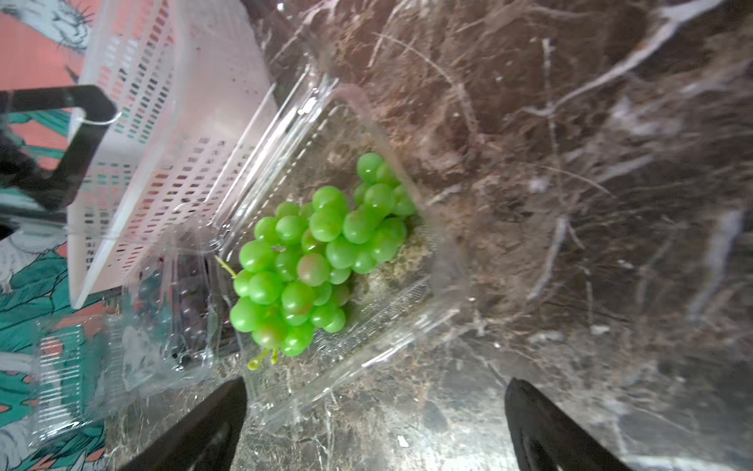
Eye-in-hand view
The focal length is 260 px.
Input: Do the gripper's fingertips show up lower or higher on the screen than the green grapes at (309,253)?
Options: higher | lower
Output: lower
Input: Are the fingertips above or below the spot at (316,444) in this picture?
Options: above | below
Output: above
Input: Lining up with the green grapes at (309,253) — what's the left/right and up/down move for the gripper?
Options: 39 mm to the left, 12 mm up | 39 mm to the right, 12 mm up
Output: 39 mm to the left, 12 mm up
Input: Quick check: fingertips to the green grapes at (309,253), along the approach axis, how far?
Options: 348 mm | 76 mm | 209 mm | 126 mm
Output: 76 mm
